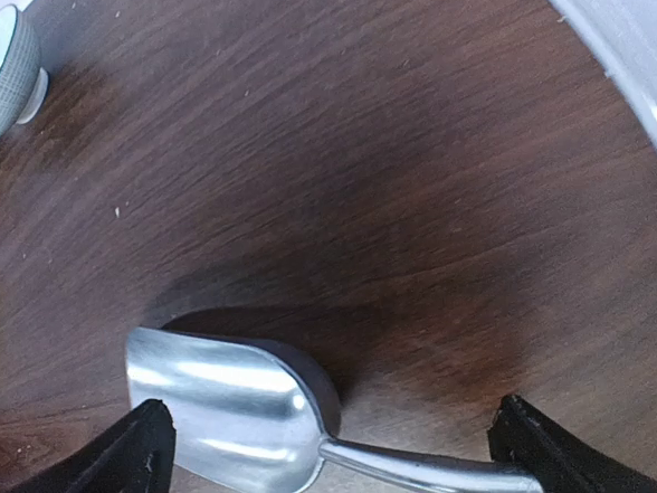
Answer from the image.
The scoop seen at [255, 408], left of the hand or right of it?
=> Left, judging by the image.
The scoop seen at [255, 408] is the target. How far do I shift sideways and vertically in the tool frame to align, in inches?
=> You'd move 1.1 inches left and 1.2 inches down.
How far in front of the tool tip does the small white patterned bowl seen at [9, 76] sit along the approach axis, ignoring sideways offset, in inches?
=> Close to 5.3 inches.
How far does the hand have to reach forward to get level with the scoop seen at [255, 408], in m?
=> 0.030 metres forward.
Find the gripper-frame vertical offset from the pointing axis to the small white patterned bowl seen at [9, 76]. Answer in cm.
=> It's 10.4 centimetres up in the gripper's frame.
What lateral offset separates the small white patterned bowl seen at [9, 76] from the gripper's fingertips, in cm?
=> Best guess: 20.9 centimetres left.
